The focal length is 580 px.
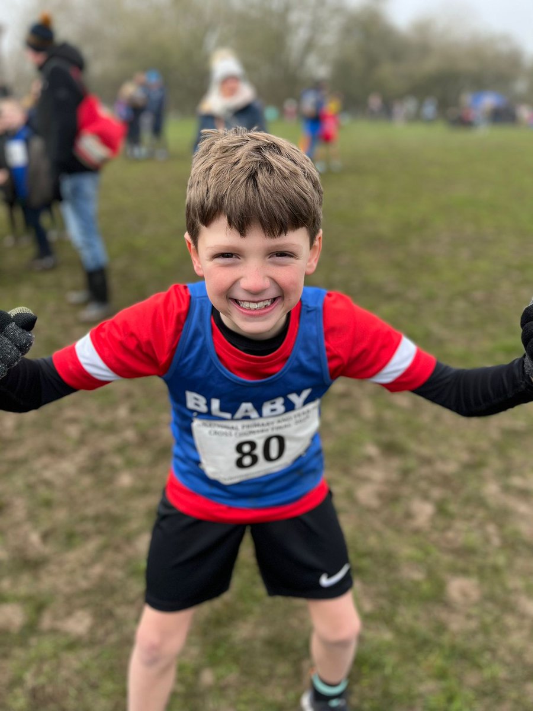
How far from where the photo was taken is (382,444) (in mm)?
3502

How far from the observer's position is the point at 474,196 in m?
10.2

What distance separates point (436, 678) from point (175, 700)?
97cm

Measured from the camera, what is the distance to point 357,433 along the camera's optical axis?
362 centimetres

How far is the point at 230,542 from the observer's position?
1710 millimetres

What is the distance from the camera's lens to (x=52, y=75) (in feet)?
13.6

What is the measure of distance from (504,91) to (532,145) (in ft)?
121

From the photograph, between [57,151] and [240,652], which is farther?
[57,151]

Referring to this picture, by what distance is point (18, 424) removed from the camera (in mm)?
3678

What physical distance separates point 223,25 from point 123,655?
4982 cm

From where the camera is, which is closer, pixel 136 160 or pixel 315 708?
pixel 315 708

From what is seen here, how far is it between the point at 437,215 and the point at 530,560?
7.08 metres

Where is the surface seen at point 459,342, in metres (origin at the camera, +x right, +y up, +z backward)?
(1.53, 0.11, -4.65)

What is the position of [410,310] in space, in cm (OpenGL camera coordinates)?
(131, 41, -529)

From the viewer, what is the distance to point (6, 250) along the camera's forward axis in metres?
7.05

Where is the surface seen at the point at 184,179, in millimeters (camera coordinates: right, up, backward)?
(-1649, 3541, -11734)

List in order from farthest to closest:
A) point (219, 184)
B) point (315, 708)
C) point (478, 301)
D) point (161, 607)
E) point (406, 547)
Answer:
point (478, 301)
point (406, 547)
point (315, 708)
point (161, 607)
point (219, 184)

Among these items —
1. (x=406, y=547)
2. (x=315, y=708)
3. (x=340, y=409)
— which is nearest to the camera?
(x=315, y=708)

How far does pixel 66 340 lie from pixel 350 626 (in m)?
3.54

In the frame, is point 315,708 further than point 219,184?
Yes

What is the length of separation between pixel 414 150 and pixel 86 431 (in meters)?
16.3

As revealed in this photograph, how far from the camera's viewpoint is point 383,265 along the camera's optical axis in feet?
21.5

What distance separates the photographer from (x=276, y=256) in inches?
52.4
